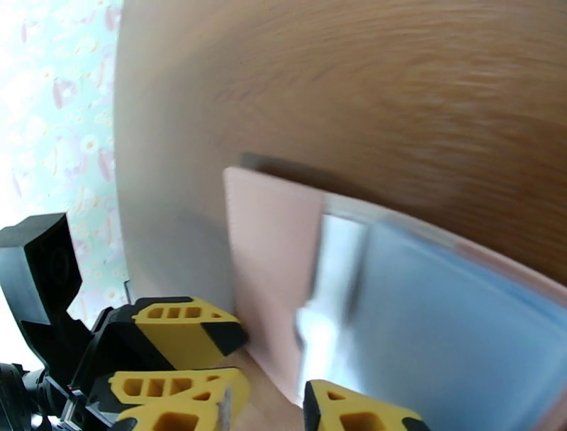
What's the length of the vector from the surface at <212, 278> to the holder at <273, 247>? In cm, please.
8.0 cm
What's the depth of the holder at <273, 247> in this frame? In cm, please.
12.8 cm
Tell me how far into the scene the surface at <295, 296> sits, measured from the camera. In cm, please.
12.3 cm
What's the camera's distance to the surface at <248, 218>? In cm, please.
13.7 cm
